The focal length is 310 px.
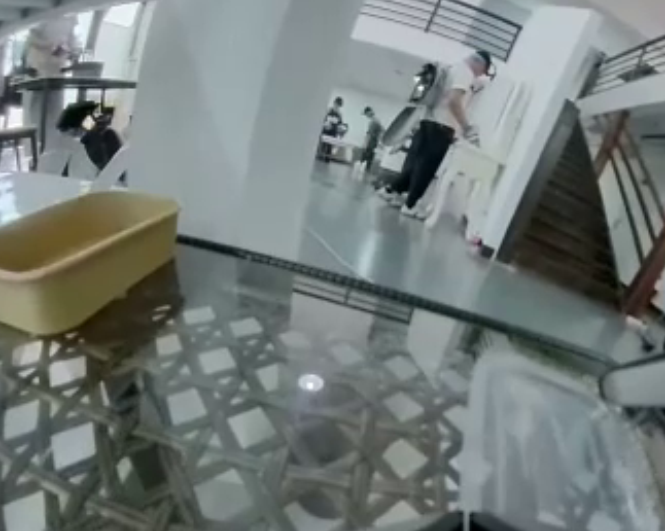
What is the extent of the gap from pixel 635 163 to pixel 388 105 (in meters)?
4.696

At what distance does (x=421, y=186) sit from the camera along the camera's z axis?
107.76 inches

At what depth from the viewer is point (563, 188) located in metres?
2.792

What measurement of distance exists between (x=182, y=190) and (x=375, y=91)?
6.870 m

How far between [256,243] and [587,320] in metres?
1.961

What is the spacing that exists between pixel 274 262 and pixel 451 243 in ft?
7.041

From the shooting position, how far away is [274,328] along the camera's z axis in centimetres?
26.9

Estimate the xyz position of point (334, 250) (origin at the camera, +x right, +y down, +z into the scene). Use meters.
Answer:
(0.009, -0.072, 1.530)

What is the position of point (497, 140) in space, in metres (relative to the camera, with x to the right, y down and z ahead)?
(1.415, -1.253, 2.694)

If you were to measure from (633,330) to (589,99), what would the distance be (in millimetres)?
4304

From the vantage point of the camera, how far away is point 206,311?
0.907 feet

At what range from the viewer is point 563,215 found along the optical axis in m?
2.539

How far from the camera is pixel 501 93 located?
3.263 meters

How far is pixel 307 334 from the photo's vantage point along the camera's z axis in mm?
265

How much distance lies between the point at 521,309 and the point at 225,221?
1409 mm

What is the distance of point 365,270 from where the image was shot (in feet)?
4.473

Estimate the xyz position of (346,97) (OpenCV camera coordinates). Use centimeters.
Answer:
(12.1, -338.4, 649.0)

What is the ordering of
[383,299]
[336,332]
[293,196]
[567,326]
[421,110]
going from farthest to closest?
[421,110] > [567,326] > [293,196] > [383,299] > [336,332]

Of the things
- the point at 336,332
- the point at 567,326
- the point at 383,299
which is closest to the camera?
the point at 336,332

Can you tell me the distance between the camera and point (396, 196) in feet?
10.401

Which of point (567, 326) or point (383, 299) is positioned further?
point (567, 326)

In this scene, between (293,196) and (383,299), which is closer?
(383,299)

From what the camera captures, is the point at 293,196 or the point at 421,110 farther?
the point at 421,110
